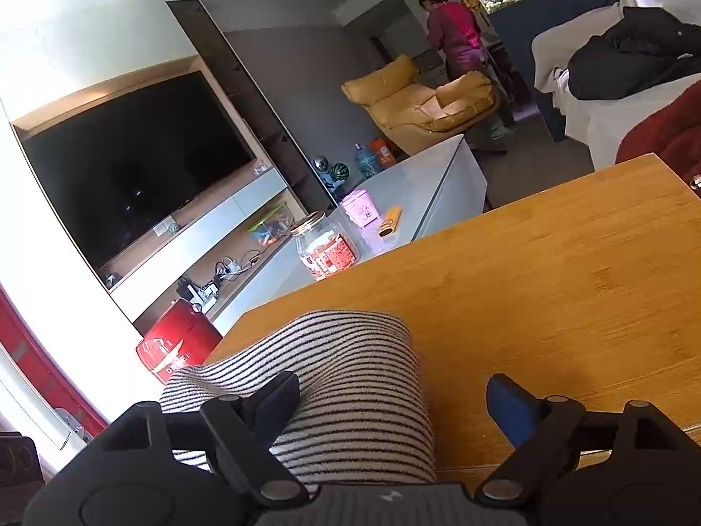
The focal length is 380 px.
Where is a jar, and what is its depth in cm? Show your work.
Location: (327, 250)
Edges: (300, 259), (344, 232)
Apparent size = √((344 - 300)² + (259 - 232)²) = 52 px
Real size ≈ 11.0 cm
Distance from the camera = focal length · real size / apparent size = 380 · 11.0 / 52 = 80.4 cm
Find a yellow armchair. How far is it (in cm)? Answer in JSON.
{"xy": [416, 115], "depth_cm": 201.1}
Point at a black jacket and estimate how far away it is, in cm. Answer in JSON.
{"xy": [649, 49], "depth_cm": 59.6}
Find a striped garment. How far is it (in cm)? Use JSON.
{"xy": [357, 425], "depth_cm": 11.3}
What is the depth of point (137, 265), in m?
1.74
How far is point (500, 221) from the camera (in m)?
0.31
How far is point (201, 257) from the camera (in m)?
2.12
